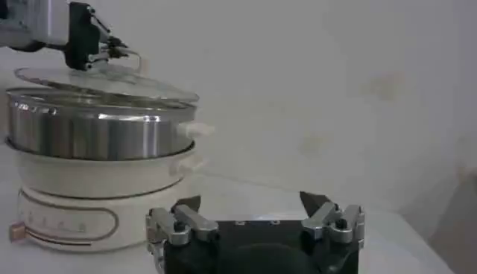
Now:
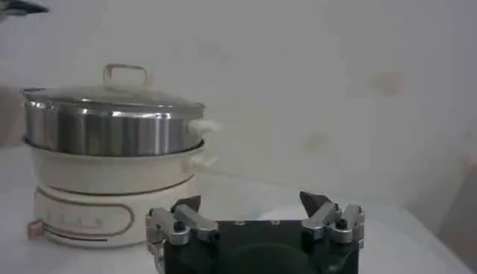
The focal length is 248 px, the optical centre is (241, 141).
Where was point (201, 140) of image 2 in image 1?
[192, 142]
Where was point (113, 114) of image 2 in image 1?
[99, 117]
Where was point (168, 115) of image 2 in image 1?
[156, 117]
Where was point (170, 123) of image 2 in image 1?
[158, 127]
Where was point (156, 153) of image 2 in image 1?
[144, 157]
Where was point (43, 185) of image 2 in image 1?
[26, 188]
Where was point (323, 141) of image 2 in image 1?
[316, 145]
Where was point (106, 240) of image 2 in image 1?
[90, 244]
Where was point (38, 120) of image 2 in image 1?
[21, 122]
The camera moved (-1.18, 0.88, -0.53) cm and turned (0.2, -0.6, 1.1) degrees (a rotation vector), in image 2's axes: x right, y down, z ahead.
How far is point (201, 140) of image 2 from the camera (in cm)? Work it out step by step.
Match in image 1: (192, 142)
Lens distortion: small
With the camera's turn undone = (192, 142) rotated by (-0.2, 0.6, -1.1) degrees = (195, 144)
Parallax in x = 195 − 201 = -6 px, too small to triangulate
Depth by eye ≈ 46.1 cm
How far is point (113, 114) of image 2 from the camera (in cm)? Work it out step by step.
Match in image 1: (99, 117)
Lens distortion: small
With the camera's turn undone = (99, 117) rotated by (-0.2, 0.6, -1.1) degrees = (102, 121)
Parallax in x = 102 − 113 = -11 px
Pixels from centre = 102 − 241 = -139 px
Depth = (focal length × move right − pixels from centre × move ahead) / parallax = (248 × (-1.18) − (-139) × (-0.53)) / (-11) = (-292.64 − 73.67) / (-11) = -366.31 / (-11) = 33.3 cm
